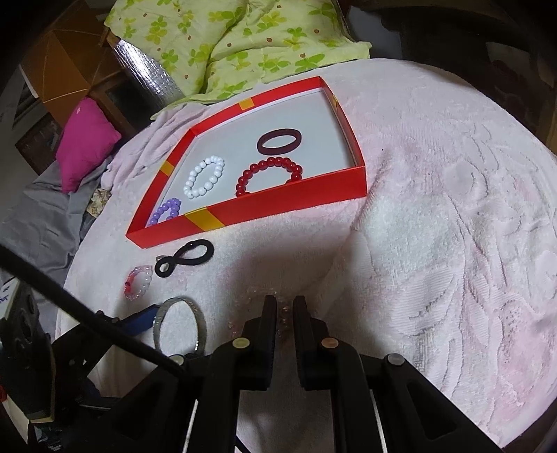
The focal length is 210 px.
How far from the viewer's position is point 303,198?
158 millimetres

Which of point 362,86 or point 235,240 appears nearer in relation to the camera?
point 235,240

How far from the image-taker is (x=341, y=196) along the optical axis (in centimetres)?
15.5

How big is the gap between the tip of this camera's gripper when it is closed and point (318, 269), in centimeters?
3.2

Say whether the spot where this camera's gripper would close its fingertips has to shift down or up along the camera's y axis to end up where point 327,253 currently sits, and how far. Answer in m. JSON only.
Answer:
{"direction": "up", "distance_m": 0.031}

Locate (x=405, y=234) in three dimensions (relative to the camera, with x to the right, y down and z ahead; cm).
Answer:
(8.1, -0.7, 12.5)

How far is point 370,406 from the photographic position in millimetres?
47

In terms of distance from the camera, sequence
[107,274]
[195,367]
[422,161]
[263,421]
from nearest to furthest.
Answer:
[195,367], [263,421], [422,161], [107,274]

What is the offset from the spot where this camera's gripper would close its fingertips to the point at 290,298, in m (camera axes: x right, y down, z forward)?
(0.004, -0.003, 0.003)

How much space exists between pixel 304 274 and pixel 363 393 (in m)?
0.091

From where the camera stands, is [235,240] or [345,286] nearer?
[345,286]

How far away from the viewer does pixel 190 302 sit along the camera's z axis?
6.35 inches

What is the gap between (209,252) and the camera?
0.177 meters

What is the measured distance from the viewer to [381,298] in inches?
4.35

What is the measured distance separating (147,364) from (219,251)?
5.23 inches

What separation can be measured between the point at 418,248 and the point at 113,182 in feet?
2.808

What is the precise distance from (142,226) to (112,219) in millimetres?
266

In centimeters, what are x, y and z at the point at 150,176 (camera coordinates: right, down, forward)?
(-29.5, -15.4, 39.4)

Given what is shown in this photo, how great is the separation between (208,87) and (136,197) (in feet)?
2.105

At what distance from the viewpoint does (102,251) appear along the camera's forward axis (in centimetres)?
31.9

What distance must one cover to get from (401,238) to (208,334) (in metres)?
0.151

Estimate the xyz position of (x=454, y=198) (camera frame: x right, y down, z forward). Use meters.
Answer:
(0.133, -0.037, 0.122)

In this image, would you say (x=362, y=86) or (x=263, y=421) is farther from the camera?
(x=362, y=86)

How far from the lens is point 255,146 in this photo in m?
0.244

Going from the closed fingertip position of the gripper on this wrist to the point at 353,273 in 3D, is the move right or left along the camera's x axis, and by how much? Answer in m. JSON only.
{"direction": "right", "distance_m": 0.042}

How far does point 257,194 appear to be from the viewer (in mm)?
155

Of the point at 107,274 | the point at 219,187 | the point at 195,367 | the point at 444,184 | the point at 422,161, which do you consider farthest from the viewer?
the point at 107,274
